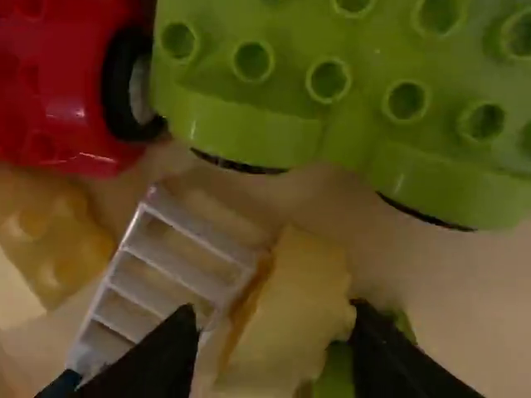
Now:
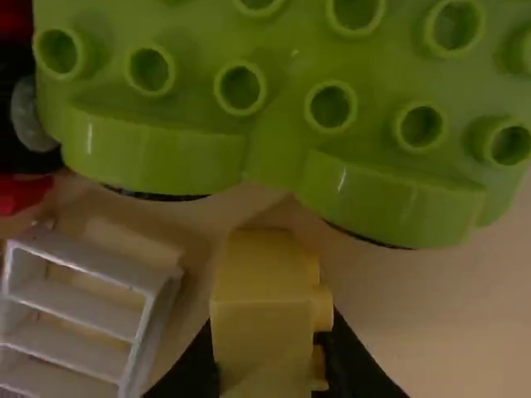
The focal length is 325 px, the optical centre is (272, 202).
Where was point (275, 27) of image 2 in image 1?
[365, 29]
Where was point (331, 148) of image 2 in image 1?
[401, 137]
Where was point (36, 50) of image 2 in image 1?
[159, 38]
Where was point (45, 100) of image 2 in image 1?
[157, 81]
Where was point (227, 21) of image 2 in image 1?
[323, 22]
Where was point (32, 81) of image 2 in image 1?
[145, 65]
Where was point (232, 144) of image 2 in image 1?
[317, 128]
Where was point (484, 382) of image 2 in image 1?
[509, 362]
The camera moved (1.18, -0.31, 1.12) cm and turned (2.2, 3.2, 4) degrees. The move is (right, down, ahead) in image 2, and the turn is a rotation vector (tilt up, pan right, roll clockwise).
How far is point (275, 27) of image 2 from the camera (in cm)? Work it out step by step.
In image 1: (365, 29)
Lens distortion: small
Without the rotation = (365, 29) rotated by (-2.2, -3.2, -4) degrees = (333, 42)
Parallax in x = 333 - 275 = 58 px
Pixels from centre = 333 - 272 = 61 px
Depth = (focal length * move right - pixels from centre * move ahead) / parallax = (325 * 1.18 - 61 * 1.12) / 58 = (383.5 - 68.32) / 58 = 315.18 / 58 = 5.4 cm
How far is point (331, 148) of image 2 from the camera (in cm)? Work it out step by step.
In image 1: (401, 137)
Lens distortion: small
Without the rotation = (401, 137) rotated by (-2.2, -3.2, -4) degrees = (375, 143)
Parallax in x = 375 - 331 = 44 px
Pixels from centre = 375 - 272 = 103 px
Depth = (focal length * move right - pixels from centre * move ahead) / parallax = (325 * 1.18 - 103 * 1.12) / 44 = (383.5 - 115.36) / 44 = 268.14 / 44 = 6.1 cm
